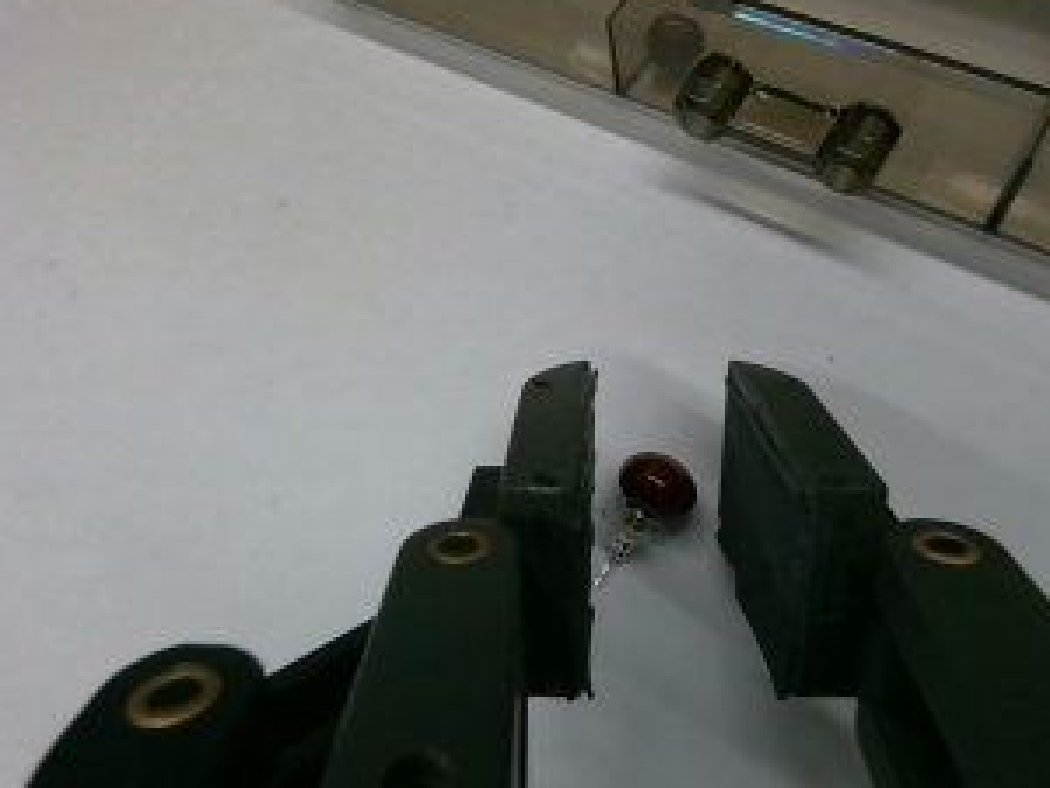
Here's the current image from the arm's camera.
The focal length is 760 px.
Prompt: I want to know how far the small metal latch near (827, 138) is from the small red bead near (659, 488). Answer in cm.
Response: 6.0 centimetres or so.

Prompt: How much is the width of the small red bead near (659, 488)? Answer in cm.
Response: The small red bead near (659, 488): about 1.1 centimetres.

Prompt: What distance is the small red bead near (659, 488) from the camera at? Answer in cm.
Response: Close to 10.3 centimetres.

